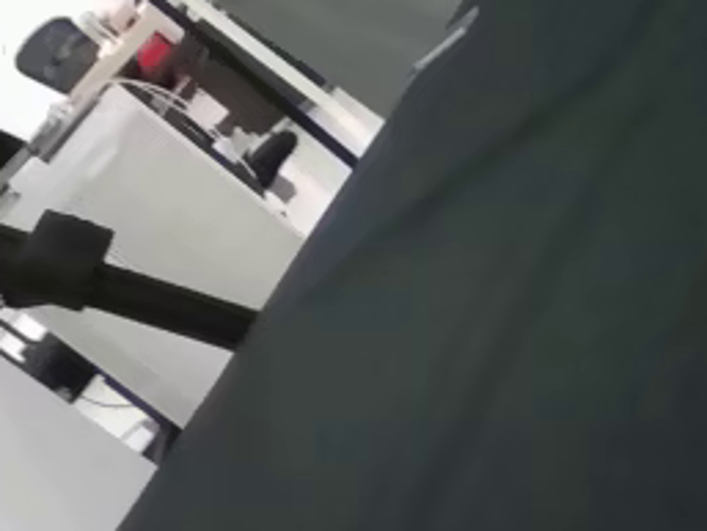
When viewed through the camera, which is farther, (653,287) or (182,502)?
(182,502)

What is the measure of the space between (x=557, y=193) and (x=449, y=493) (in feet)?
0.372

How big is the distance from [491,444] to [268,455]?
161 mm

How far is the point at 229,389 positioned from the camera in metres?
0.626

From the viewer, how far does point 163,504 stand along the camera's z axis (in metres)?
0.589

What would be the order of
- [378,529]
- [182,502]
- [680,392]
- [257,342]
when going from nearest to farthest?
1. [680,392]
2. [378,529]
3. [182,502]
4. [257,342]

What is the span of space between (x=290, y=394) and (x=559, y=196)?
0.135 metres

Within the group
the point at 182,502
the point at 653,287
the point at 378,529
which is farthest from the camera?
the point at 182,502

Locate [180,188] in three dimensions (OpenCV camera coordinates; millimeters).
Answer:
(-235, -106, 2337)

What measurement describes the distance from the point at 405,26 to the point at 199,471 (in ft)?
4.622

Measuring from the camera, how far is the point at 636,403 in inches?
12.57

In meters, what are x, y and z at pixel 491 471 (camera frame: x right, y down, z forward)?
(0.029, 0.044, 0.359)

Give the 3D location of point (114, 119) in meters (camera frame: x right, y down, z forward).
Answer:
(-0.326, -0.202, 2.360)

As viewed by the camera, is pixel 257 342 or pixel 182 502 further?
pixel 257 342

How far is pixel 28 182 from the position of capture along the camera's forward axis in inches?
97.15

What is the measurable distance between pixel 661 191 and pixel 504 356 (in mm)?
55

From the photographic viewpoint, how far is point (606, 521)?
0.297 m

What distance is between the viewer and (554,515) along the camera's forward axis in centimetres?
31.6

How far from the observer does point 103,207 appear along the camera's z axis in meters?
2.304

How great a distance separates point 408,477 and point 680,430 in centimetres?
11.5

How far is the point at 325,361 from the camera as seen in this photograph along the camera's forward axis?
21.13 inches

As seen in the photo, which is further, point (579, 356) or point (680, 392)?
point (579, 356)

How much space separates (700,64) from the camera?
16.76 inches
